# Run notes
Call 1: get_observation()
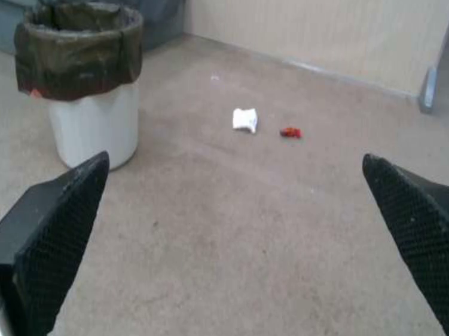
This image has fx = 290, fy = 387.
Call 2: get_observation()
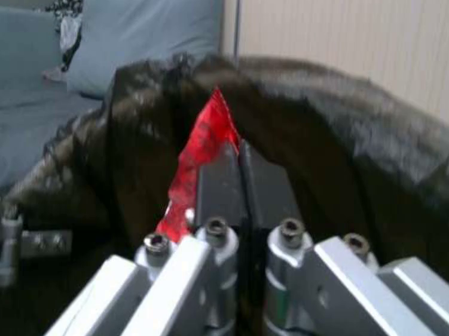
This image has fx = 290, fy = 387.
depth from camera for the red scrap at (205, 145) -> The z-distance from the camera to the red scrap at (205, 145) is 13.1 cm.
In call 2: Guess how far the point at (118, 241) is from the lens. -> From the lens, the point at (118, 241) is about 17.3 cm away.
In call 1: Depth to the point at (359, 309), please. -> The point at (359, 309) lies at roughly 53.1 cm from the camera.
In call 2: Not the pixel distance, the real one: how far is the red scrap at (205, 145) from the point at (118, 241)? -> The red scrap at (205, 145) and the point at (118, 241) sit about 8.0 cm from each other.
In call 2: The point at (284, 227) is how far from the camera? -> In camera coordinates, the point at (284, 227) has a depth of 9.3 cm.
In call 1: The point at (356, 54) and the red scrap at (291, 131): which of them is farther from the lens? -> Between the point at (356, 54) and the red scrap at (291, 131), the greater distance from the camera belongs to the point at (356, 54).
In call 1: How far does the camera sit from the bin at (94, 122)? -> Looking through the camera, the bin at (94, 122) is about 60.4 cm away.
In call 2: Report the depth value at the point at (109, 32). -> The range from the camera to the point at (109, 32) is 112.9 cm.
